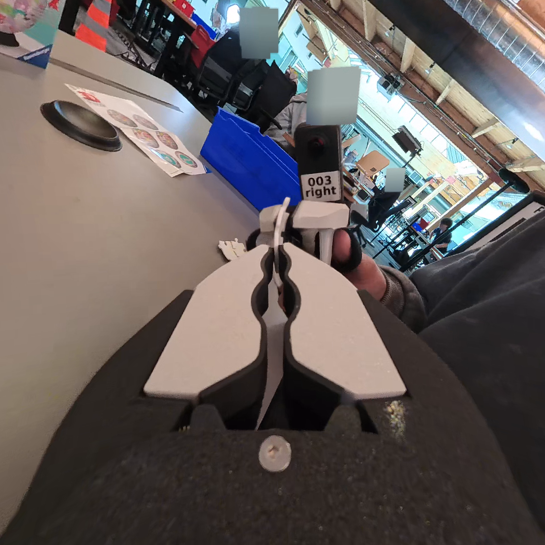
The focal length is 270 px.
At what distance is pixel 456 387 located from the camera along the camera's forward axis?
0.064 meters

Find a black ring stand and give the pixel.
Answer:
[80,123]

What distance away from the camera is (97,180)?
31.2 centimetres

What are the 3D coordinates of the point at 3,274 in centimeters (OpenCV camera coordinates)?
(-18.1, 0.1, 18.6)

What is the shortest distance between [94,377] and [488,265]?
13.79 inches

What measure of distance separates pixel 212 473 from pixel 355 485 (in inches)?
0.96

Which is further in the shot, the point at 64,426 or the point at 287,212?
the point at 287,212

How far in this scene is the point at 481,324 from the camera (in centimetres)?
23.2

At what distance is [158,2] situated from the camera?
2629mm

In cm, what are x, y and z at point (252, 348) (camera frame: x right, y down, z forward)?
(-0.5, 2.1, 7.4)

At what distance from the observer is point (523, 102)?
3.101 m

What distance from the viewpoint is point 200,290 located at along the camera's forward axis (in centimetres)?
9.6

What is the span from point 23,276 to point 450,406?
25.3 cm

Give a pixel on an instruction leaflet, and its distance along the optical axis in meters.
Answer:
[146, 134], 0.471 meters

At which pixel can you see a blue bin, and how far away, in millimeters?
(253,161), 541 millimeters

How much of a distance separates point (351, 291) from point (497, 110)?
189.39 inches

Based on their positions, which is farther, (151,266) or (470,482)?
(151,266)

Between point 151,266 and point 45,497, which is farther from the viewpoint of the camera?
point 151,266

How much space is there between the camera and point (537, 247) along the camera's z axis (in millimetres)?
256

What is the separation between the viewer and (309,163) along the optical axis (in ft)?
0.870
